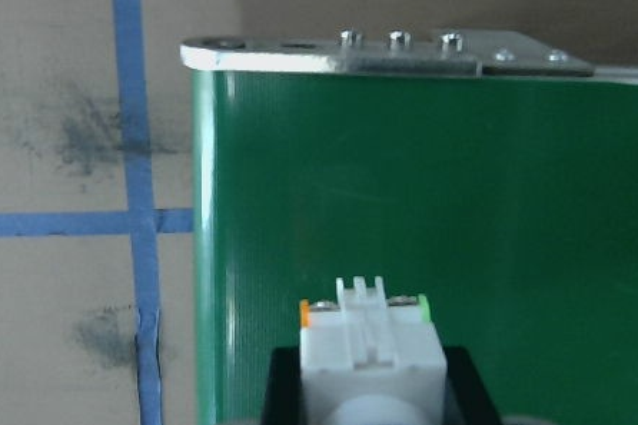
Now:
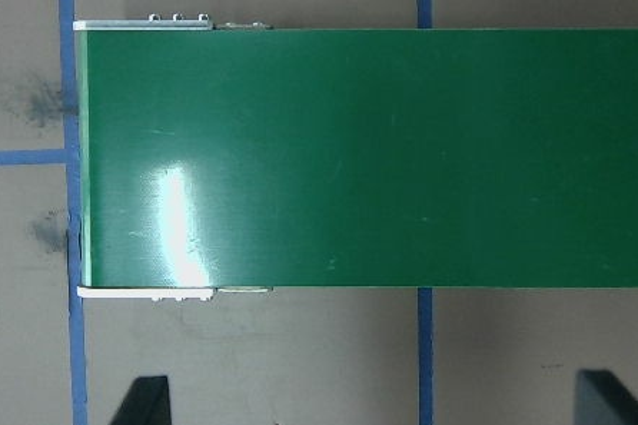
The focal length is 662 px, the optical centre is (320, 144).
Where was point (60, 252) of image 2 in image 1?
[126, 367]
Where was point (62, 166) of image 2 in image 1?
[124, 239]
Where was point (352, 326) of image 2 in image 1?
out of view
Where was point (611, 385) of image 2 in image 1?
on the gripper
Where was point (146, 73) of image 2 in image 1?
[339, 159]
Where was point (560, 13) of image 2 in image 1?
out of view
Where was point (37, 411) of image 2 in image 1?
out of view
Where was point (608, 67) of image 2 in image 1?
out of view
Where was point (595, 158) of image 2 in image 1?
out of view
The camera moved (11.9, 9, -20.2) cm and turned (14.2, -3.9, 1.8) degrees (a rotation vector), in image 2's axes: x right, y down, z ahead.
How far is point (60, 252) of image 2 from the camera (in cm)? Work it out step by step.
In image 1: (126, 367)
Lens distortion: small
Without the rotation = (126, 367) rotated by (-14.2, 3.9, -1.8) degrees = (164, 571)
Disparity in y = 571 - 252 = 319 px
Pixels from centre = 571 - 144 = 427 px
Depth = (focal length * move down - pixels from centre * move ahead) / disparity = (662 * 9 - 427 * (-20.2)) / 319 = (5958 - (-8625.4)) / 319 = 14583.4 / 319 = 45.7 cm
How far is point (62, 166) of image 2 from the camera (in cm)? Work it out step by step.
In image 1: (124, 239)
Lens distortion: small
Without the rotation = (124, 239) rotated by (-14.2, 3.9, -1.8) degrees = (166, 419)
Disparity in y = 419 - 166 = 253 px
Pixels from centre = 419 - 144 = 275 px
Depth = (focal length * move down - pixels from centre * move ahead) / disparity = (662 * 9 - 275 * (-20.2)) / 253 = (5958 - (-5555)) / 253 = 11513 / 253 = 45.5 cm
